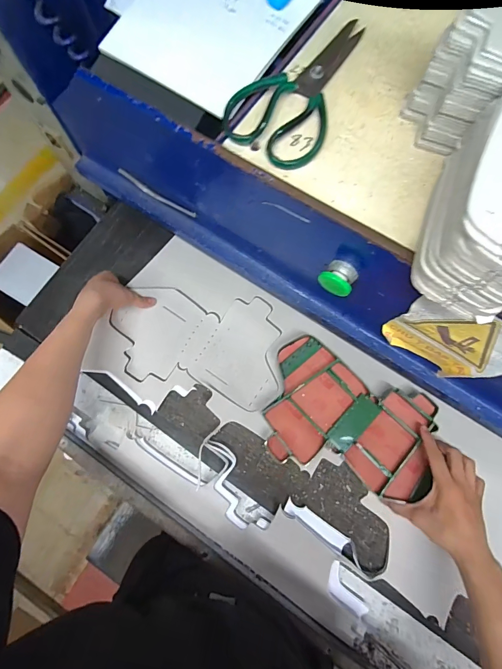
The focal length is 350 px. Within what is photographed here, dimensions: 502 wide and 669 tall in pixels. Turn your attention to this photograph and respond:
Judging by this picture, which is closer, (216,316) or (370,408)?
(370,408)

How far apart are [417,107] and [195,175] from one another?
0.825ft

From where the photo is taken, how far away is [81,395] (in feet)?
2.10

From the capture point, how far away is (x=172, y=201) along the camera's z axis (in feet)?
1.73

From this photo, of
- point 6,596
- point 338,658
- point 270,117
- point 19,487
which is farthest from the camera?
point 338,658

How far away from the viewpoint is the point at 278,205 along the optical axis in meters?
0.37

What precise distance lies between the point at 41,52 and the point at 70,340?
1.238ft

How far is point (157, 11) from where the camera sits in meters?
0.43

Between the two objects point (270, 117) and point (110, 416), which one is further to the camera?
point (110, 416)

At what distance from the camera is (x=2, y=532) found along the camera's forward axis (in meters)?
0.27

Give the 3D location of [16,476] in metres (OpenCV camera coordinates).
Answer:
(-0.226, 0.137, 0.335)

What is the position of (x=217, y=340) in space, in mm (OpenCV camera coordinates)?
(-60, 11, 620)

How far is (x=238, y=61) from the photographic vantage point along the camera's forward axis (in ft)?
1.36

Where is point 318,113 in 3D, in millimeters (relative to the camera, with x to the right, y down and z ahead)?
(72, -236, 371)

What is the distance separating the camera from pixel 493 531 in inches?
24.37

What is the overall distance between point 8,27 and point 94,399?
0.53 meters

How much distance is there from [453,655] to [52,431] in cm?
65.6

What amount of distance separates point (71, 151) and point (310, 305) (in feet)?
1.59

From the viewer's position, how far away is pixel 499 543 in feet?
2.00

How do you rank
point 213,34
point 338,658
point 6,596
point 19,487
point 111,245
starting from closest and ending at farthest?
point 6,596
point 19,487
point 213,34
point 338,658
point 111,245

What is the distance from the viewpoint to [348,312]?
0.50m

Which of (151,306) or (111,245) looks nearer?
(151,306)

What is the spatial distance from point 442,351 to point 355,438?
0.645ft
